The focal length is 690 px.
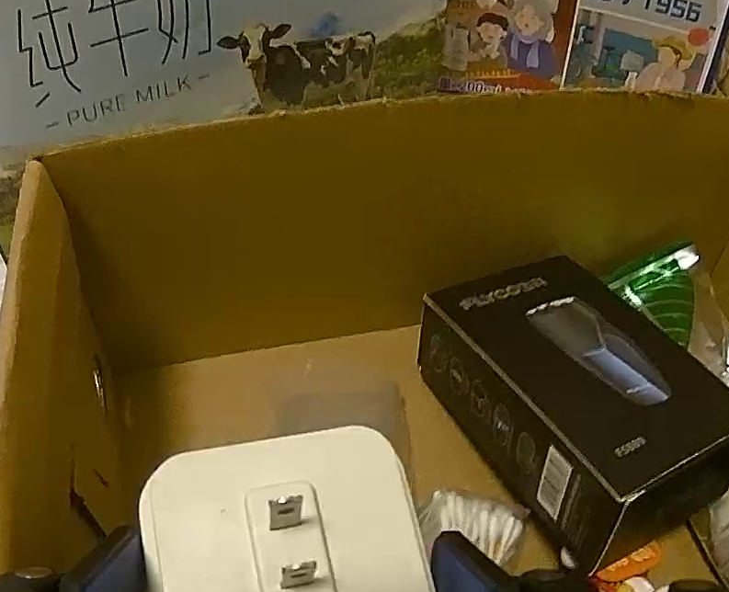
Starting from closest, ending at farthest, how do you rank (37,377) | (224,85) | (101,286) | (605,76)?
(37,377), (101,286), (224,85), (605,76)

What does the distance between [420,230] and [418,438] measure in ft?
0.29

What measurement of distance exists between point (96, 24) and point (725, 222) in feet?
1.06

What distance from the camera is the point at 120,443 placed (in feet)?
0.89

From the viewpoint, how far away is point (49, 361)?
0.586ft

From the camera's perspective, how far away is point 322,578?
124 millimetres

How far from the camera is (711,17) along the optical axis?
15.11 inches

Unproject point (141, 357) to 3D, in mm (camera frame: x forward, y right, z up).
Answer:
(298, -101, -27)

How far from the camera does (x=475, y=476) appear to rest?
0.921 ft

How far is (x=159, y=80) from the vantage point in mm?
308

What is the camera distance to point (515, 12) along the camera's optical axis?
0.41 meters

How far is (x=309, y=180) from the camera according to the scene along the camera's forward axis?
25.1 centimetres

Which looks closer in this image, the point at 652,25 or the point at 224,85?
the point at 224,85

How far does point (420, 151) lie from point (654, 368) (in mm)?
120

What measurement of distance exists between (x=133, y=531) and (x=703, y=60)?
17.65 inches

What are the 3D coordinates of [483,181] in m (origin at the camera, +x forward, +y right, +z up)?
(0.272, 0.048, 0.047)

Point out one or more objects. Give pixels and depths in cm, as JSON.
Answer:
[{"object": "white plug adapter", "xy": [284, 574], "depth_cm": 12.1}, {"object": "open cardboard box", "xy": [402, 188], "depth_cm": 26.6}]
